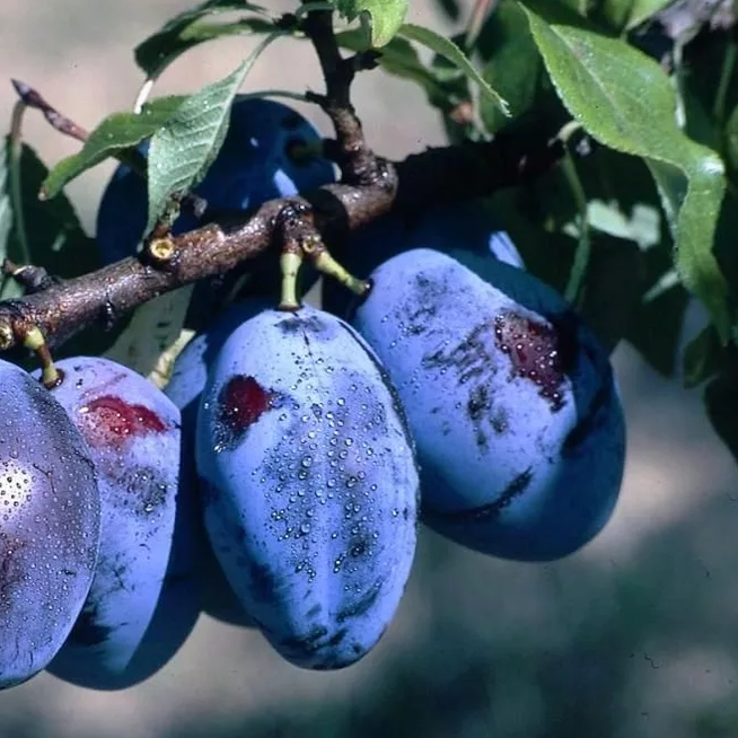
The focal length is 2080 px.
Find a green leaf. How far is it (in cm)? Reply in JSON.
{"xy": [191, 138], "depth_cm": 31.0}
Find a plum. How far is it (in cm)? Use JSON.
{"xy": [308, 485], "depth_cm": 29.2}
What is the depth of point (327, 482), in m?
0.292
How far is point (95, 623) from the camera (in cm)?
30.3
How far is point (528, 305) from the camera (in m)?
0.318
